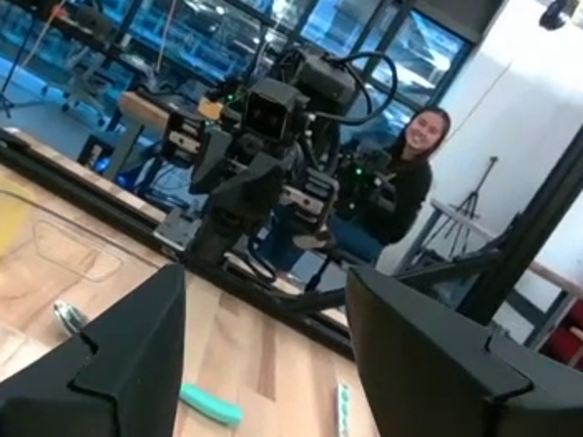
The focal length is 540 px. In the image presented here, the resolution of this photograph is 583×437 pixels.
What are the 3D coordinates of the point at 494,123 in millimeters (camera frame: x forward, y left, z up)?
(4425, -1561, 746)

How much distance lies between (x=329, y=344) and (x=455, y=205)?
3969 millimetres

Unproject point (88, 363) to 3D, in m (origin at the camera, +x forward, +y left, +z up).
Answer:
(0.064, 0.025, -0.018)

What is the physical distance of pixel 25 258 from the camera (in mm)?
515

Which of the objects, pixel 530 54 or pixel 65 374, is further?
pixel 530 54

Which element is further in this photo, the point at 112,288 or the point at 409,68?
the point at 409,68

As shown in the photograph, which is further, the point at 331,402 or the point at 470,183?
the point at 470,183

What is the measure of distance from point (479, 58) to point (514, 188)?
1050mm

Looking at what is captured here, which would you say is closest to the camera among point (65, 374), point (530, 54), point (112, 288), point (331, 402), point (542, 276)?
point (65, 374)

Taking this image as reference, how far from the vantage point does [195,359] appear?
1.777ft

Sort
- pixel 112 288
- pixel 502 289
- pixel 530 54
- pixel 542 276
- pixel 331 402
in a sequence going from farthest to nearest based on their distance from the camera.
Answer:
pixel 530 54 > pixel 542 276 > pixel 502 289 > pixel 331 402 > pixel 112 288

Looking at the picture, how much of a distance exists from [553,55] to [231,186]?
14.805 feet

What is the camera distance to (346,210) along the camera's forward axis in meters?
2.448

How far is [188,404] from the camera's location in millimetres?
467

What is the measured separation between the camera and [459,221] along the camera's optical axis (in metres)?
4.400

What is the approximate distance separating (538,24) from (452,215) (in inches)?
62.32

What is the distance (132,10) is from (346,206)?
7.488 feet

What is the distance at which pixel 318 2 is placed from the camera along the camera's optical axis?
158.86 inches

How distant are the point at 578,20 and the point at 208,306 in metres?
4.381

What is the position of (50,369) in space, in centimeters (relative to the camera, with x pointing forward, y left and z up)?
(6.2, 2.9, -1.8)

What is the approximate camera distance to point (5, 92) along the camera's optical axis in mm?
3532

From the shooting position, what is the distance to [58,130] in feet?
11.010

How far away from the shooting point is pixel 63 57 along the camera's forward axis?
11.916 ft
